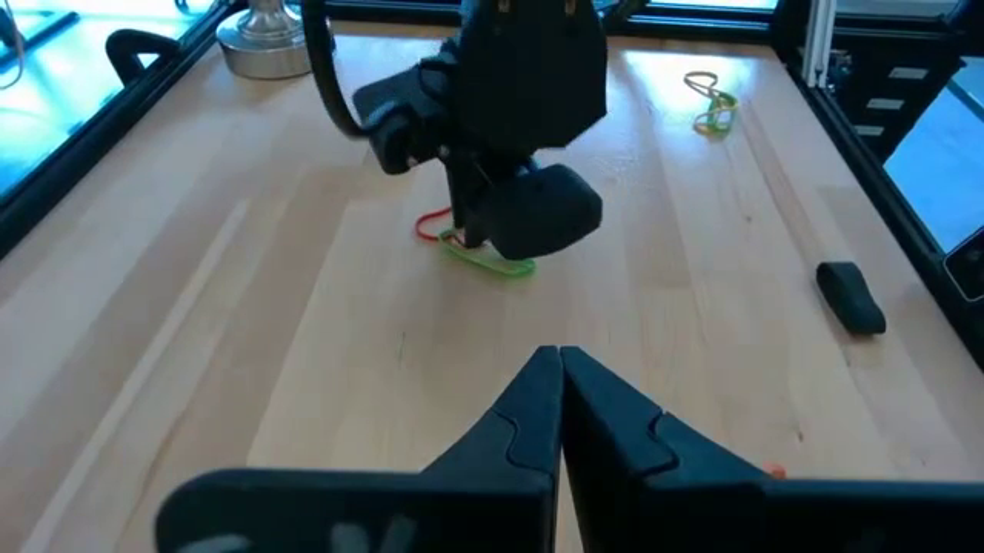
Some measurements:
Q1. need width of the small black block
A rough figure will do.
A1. 3 cm.

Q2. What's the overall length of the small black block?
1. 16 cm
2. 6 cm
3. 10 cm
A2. 2.

